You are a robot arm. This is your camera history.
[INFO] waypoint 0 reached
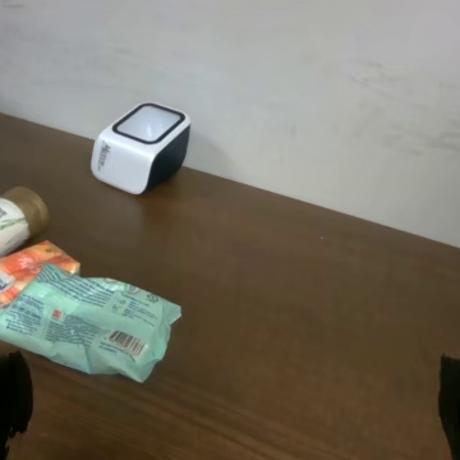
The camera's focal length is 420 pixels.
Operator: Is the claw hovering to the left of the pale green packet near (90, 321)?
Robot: No
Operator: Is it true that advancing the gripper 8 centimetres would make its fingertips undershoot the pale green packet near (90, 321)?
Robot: Yes
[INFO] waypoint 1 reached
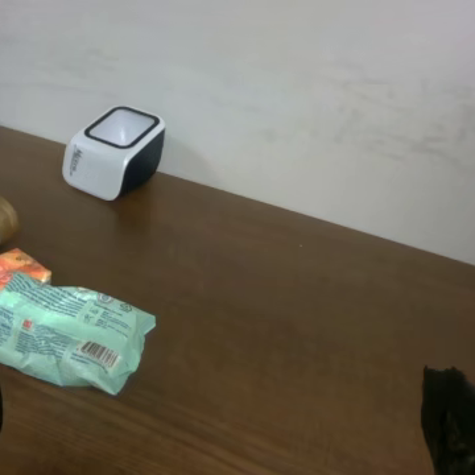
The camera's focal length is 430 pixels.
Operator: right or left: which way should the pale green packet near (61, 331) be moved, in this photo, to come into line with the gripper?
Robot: Right
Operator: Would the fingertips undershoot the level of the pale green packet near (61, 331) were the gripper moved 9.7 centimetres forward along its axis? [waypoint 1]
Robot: Yes
